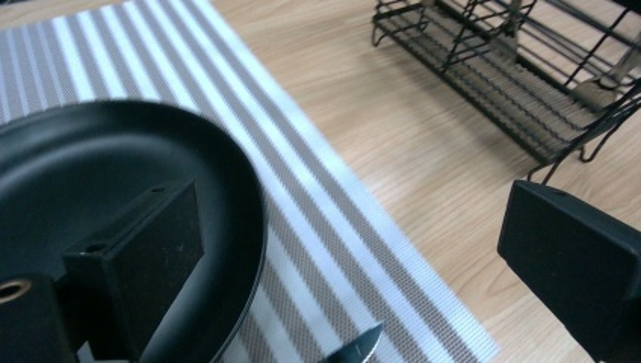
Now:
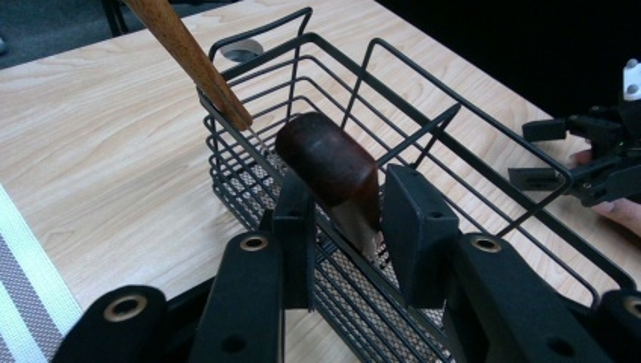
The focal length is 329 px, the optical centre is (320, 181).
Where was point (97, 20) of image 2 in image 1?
out of view
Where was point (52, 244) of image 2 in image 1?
[256, 51]
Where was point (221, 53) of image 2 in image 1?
out of view
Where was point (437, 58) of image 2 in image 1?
out of view
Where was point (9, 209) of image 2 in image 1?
[230, 31]
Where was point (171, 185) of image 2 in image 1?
[333, 31]
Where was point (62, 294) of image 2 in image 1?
[265, 76]
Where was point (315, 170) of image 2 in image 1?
moved
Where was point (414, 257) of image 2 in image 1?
on the gripper
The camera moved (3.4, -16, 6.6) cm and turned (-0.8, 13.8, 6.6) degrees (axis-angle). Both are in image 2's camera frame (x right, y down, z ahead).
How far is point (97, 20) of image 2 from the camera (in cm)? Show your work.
Same point in image 1: out of view, so can't triangulate
Estimated depth: about 128.0 cm
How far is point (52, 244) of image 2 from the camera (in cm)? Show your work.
Same point in image 1: (256, 51)
Lens distortion: small
With the camera's turn undone = (256, 51) rotated by (0.8, -13.8, -6.6) degrees = (151, 48)
Shift in y = 48 - 244 = -196 px
Pixels from centre = 48 - 181 = -133 px
Depth = (focal length * move down - pixels from centre * move ahead) / shift = (329 * (-16) - (-133) * 6.6) / (-196) = (-5264 - (-877.8)) / (-196) = -4386.2 / (-196) = 22.4 cm
